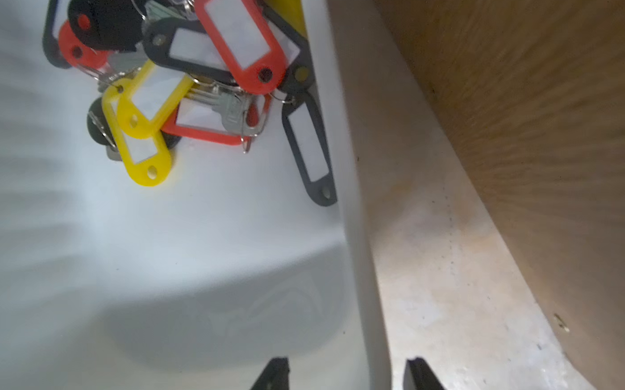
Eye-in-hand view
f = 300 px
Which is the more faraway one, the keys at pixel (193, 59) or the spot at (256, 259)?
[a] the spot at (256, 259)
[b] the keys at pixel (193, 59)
a
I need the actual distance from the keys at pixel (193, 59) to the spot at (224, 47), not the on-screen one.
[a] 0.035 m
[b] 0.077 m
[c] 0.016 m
c
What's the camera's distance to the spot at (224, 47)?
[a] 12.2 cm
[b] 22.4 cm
a
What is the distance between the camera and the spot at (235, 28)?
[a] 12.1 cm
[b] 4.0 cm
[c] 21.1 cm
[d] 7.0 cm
a
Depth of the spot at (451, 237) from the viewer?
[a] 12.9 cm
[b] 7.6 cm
a
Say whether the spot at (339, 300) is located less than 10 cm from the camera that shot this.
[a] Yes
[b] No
b
